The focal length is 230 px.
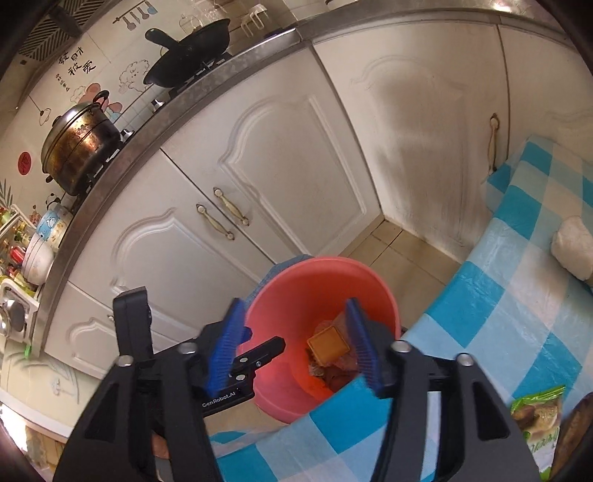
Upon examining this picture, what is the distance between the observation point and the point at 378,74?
1.111ft

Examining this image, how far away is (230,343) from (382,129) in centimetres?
55.2

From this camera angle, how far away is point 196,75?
0.475 m

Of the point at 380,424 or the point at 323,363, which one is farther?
the point at 323,363

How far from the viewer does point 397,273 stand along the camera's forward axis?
76.2cm

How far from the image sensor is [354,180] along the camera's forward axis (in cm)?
67.3

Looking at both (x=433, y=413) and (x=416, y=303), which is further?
(x=416, y=303)

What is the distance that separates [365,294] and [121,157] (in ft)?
1.578

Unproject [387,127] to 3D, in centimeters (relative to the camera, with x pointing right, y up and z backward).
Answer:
(20.9, 27.6, -45.3)

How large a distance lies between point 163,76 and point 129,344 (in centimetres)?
67.1

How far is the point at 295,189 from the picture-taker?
0.582 meters

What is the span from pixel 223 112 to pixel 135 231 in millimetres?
318

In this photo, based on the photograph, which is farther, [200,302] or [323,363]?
[200,302]

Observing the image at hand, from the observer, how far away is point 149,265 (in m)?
0.464

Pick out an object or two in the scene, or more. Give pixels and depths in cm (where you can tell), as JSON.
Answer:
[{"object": "pot", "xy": [79, 145]}, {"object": "bucket", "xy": [296, 296], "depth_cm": 36.3}, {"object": "wok", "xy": [189, 48]}, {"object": "white crumpled wad", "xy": [572, 246]}]

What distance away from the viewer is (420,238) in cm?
77.8

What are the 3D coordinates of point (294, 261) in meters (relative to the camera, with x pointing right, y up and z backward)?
(-0.007, -0.027, -0.391)

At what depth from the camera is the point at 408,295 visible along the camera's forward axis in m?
0.697
